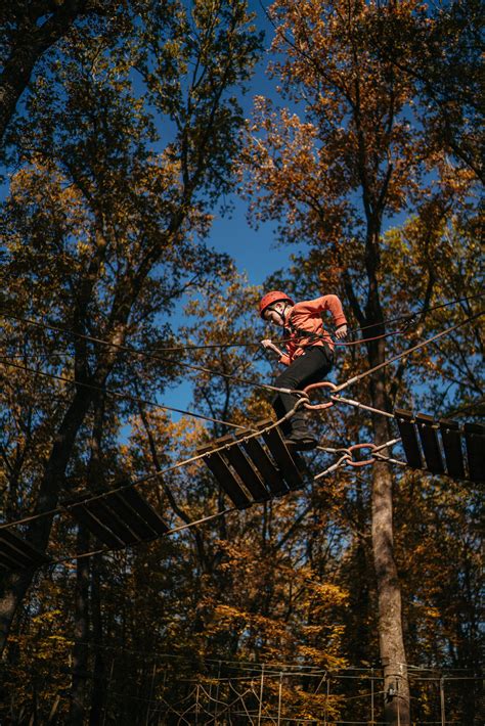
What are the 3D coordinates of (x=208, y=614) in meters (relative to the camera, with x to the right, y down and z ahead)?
(-0.80, 5.84, 15.62)

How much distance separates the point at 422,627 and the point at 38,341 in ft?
39.5

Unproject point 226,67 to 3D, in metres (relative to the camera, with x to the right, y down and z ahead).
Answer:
(-0.32, -5.88, 13.37)

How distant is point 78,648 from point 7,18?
11679 millimetres

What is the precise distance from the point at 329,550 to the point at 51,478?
37.7ft

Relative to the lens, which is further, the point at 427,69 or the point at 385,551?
the point at 427,69

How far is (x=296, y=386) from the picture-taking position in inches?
211

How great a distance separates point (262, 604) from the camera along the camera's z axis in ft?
56.4

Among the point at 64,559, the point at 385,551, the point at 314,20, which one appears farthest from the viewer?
the point at 314,20

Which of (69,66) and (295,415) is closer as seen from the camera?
(295,415)

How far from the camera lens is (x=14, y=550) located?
5234 mm

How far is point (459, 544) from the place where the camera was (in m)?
19.3

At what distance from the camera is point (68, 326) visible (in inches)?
487

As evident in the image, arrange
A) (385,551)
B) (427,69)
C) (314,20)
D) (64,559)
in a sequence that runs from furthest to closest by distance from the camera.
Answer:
(314,20) > (427,69) > (385,551) > (64,559)

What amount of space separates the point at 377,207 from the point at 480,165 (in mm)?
2338

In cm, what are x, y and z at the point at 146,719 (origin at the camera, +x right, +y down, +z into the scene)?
(-142, 528, 995)

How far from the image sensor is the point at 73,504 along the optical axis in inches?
197

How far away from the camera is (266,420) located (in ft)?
16.2

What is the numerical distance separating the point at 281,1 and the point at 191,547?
15061 millimetres

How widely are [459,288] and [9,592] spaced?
11.9 meters

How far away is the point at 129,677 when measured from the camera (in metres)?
14.6

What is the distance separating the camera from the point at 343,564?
63.6ft

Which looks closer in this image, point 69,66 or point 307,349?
point 307,349
